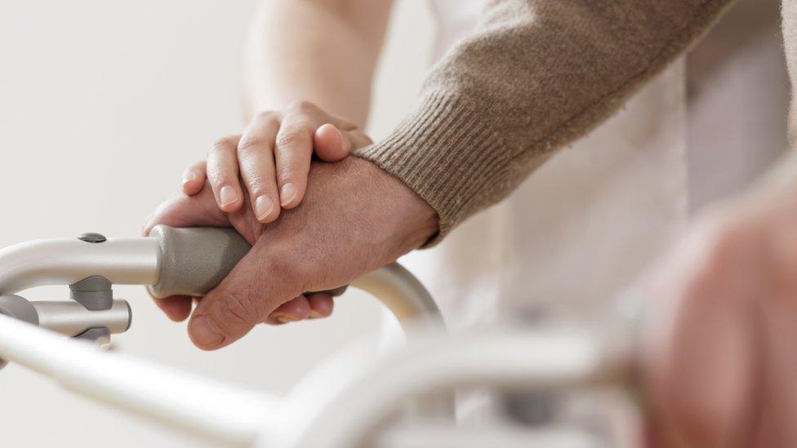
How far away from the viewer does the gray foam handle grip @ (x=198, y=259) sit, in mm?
I'd say 791 millimetres.
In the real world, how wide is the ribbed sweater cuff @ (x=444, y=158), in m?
Close to 0.071 metres.
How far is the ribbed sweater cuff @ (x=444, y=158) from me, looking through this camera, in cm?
Estimated at 84.7 centimetres.
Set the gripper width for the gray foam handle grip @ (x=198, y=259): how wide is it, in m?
Just about 0.040 metres.
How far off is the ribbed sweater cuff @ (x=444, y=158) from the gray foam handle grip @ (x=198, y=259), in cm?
Straight line: 16.5 centimetres.
